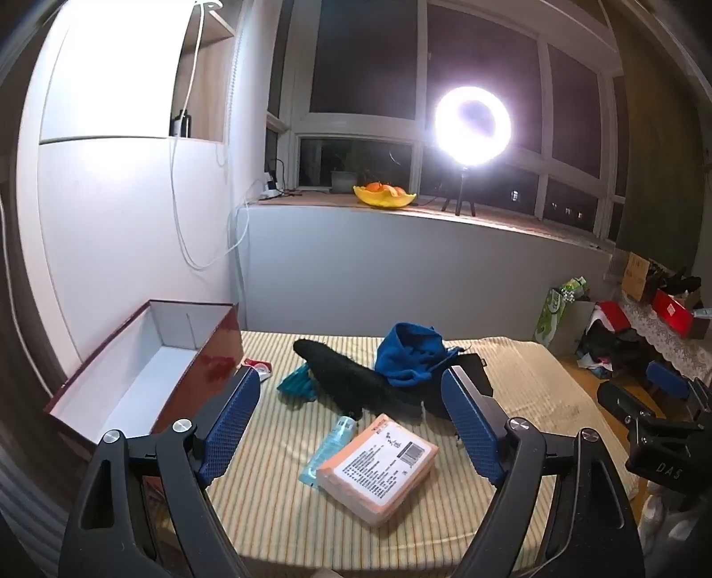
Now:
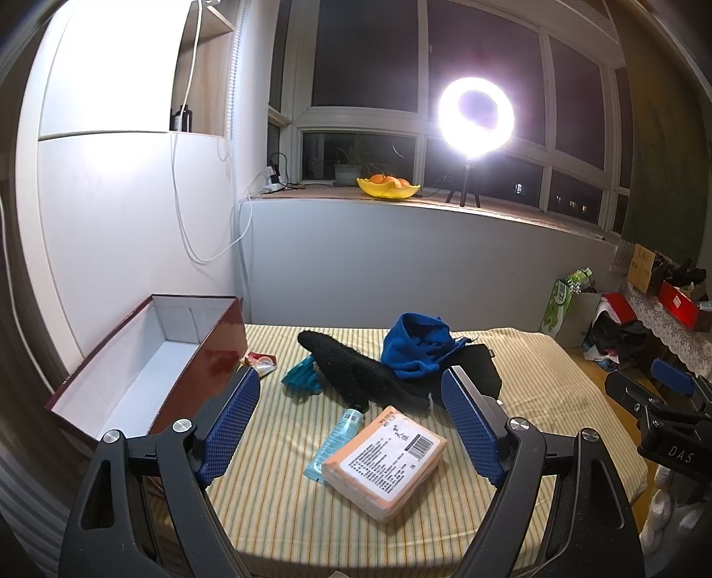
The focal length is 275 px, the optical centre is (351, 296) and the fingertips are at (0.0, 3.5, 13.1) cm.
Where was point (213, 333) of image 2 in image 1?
[210, 340]
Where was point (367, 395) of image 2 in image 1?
[361, 402]
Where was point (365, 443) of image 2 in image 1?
[358, 449]
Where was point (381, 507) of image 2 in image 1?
[374, 511]
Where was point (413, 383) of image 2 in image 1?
[406, 391]
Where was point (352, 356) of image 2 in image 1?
[346, 364]
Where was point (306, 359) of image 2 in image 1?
[301, 367]
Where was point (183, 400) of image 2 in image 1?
[180, 406]
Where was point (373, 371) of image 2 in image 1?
[366, 380]
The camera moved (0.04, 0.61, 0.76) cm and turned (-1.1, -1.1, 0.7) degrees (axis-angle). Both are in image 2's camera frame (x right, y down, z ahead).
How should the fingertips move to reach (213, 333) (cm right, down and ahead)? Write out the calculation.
In image 1: (210, 340)
Lens distortion: too large to triangulate
Depth ≈ 32.6 cm
Right of the camera ≈ -18.1 cm
Down from the camera ≈ 4.9 cm
Offset = (right, down, depth) − fingertips = (-18.1, 4.9, 32.6) − (0.0, 3.5, 13.1) = (-18.1, 1.4, 19.5) cm
Would closing now pinch that exact spot? no
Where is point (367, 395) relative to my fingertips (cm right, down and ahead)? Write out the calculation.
In image 1: (361, 402)
Lens distortion: small
With the camera's turn undone = (361, 402) rotated by (1.1, 1.1, -0.7) degrees = (367, 396)
Parallax in y = 396 − 395 = 1 px, too small to triangulate
Depth ≈ 34.9 cm
Right of the camera ≈ 2.2 cm
Down from the camera ≈ 13.1 cm
Offset = (right, down, depth) − fingertips = (2.2, 13.1, 34.9) − (0.0, 3.5, 13.1) = (2.2, 9.6, 21.8) cm
Would closing now pinch that exact spot? no
